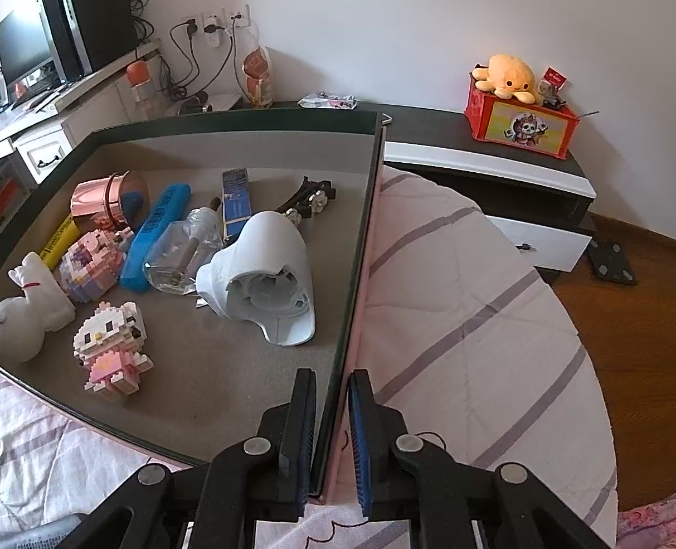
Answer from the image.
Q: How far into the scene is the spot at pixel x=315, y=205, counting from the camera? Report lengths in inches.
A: The depth is 8.8in.
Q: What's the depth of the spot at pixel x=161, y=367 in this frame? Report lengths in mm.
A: That's 161mm.
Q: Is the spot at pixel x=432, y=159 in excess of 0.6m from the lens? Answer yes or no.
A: yes
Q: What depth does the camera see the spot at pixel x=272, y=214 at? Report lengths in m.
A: It's about 0.165m away.
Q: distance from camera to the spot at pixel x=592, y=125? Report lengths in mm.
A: That's 933mm.
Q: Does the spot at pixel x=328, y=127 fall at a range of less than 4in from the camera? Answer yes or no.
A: no
